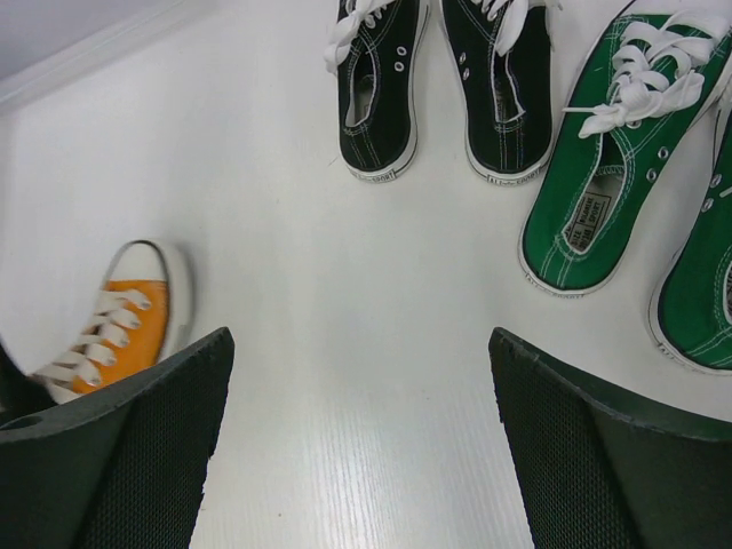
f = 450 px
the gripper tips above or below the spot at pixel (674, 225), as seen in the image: below
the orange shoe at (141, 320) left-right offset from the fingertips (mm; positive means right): -176
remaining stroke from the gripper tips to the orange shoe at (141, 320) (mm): 124
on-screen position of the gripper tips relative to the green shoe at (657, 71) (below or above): below
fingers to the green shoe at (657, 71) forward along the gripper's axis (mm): 186
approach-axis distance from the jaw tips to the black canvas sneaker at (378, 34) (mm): 288
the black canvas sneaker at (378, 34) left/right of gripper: right
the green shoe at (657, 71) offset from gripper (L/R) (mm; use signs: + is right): 181
